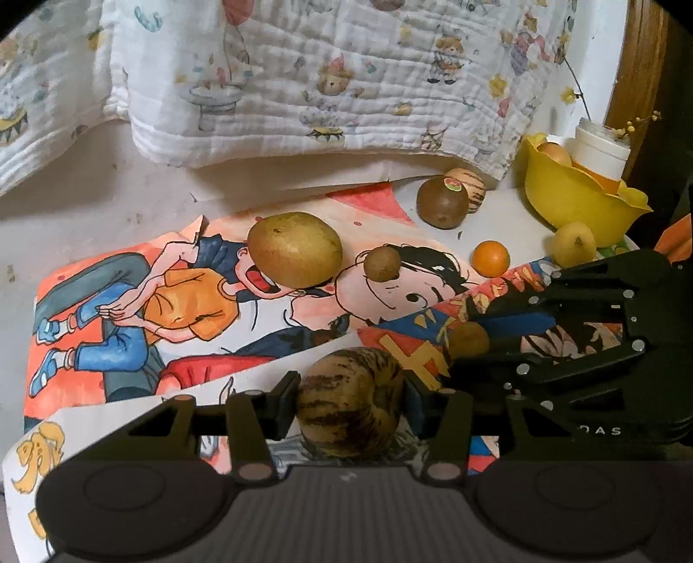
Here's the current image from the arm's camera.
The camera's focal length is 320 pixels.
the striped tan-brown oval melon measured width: 45 millimeters
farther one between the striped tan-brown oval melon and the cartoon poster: the cartoon poster
